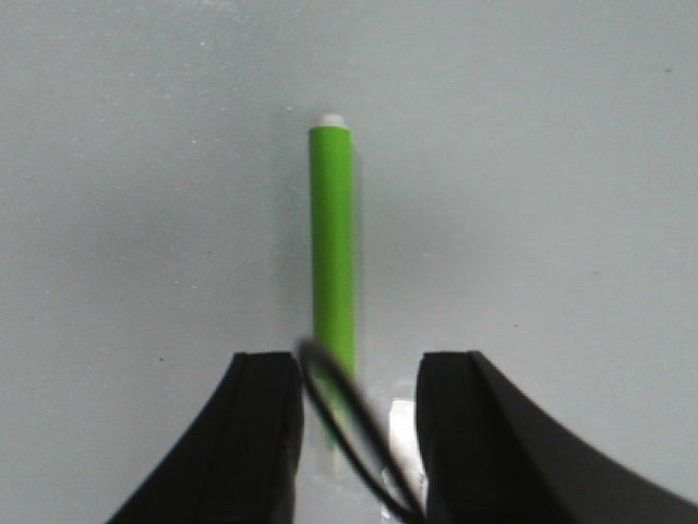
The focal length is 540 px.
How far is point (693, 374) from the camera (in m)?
0.21
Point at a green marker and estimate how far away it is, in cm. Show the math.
Location: (331, 137)
Opposite edges: (329, 115), (335, 357)
Size in the image = sqrt((335 - 329)**2 + (357 - 115)**2) = 242 px
Real size ~ 9.4 cm
Depth = focal length * real size / size in the image = 540 * 9.4 / 242 = 21.0 cm
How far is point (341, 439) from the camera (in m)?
0.20
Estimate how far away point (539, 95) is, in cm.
21.0
